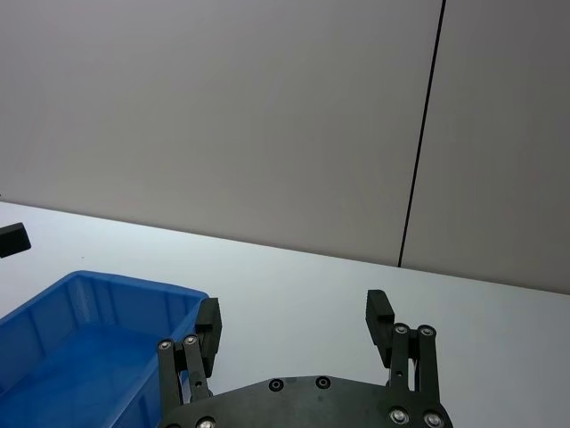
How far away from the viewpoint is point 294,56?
50.2cm

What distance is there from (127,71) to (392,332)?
599mm

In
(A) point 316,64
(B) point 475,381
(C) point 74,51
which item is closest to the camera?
(B) point 475,381

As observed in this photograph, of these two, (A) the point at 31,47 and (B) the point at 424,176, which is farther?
(A) the point at 31,47

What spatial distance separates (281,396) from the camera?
4.02 inches

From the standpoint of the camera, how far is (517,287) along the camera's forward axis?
1.660 ft

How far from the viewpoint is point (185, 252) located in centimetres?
59.4

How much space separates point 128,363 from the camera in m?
0.376

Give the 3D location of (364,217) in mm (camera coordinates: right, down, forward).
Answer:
(131, 4, 563)

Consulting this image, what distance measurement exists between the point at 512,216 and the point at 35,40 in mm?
815

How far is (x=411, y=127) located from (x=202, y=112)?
325mm

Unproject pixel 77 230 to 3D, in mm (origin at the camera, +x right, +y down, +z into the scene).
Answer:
(-389, 30, 657)

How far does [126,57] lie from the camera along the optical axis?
1.858 ft

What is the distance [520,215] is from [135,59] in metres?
0.630

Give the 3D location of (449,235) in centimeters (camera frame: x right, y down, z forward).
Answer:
(25.3, 3.3, 53.1)

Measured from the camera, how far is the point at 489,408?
0.338m

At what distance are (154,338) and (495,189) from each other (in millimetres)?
486

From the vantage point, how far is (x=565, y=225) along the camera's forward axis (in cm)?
46.9

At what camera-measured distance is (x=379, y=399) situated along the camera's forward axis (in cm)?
9.9

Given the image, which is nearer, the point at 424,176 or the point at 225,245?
the point at 424,176

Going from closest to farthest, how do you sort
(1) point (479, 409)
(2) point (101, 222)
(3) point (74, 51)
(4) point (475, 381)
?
1. (1) point (479, 409)
2. (4) point (475, 381)
3. (3) point (74, 51)
4. (2) point (101, 222)

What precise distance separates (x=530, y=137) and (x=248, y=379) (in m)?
0.452

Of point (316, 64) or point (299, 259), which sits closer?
point (316, 64)
